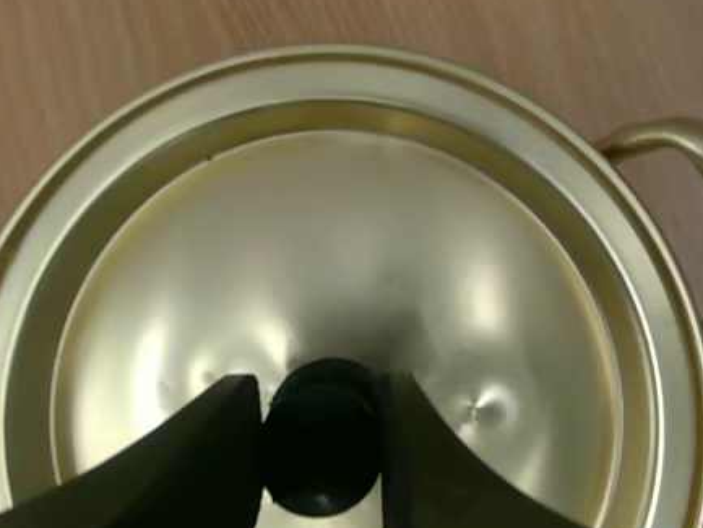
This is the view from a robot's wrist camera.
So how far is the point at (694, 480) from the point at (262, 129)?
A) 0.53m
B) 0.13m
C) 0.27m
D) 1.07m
B)
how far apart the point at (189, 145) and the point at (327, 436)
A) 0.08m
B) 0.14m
A)
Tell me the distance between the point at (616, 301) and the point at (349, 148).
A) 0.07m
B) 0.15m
A)
